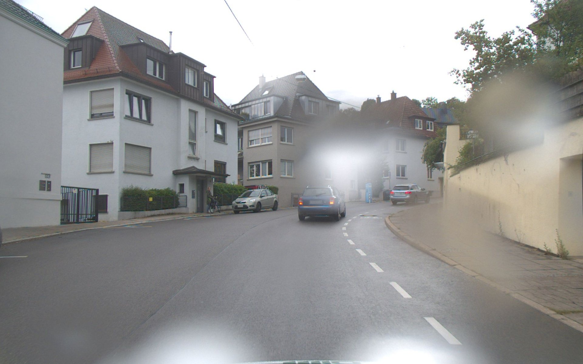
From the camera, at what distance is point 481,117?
15142 mm

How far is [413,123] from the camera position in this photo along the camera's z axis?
6137cm

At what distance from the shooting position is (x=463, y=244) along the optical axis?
11.7 m

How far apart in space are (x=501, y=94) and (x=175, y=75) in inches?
963

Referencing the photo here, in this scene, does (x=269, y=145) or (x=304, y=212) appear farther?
(x=269, y=145)

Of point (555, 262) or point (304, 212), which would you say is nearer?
point (555, 262)

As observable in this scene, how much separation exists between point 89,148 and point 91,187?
7.21 ft

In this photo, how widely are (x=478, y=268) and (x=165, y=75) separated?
93.3 feet

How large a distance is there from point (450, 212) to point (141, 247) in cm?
1218

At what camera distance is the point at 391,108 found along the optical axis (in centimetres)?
6508

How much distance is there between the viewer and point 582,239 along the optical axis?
10094 mm

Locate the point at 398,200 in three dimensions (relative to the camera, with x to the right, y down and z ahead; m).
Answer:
(7.33, 1.44, 35.24)

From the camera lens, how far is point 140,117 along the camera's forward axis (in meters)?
29.8

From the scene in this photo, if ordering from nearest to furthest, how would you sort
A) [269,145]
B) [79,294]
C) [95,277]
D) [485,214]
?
[79,294] → [95,277] → [485,214] → [269,145]

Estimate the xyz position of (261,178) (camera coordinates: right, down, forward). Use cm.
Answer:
(-336, -3, 4685)

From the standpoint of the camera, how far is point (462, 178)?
16.9 m

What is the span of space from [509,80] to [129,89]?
21548 mm

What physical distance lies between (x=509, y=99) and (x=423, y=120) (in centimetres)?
5053

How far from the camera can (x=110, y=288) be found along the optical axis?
23.5 ft

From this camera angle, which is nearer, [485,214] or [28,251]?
[28,251]

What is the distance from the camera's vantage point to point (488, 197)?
14191 millimetres

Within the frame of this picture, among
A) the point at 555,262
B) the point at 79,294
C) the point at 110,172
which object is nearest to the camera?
the point at 79,294

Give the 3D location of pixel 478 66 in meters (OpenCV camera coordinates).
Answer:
(5.67, -3.35, 15.27)
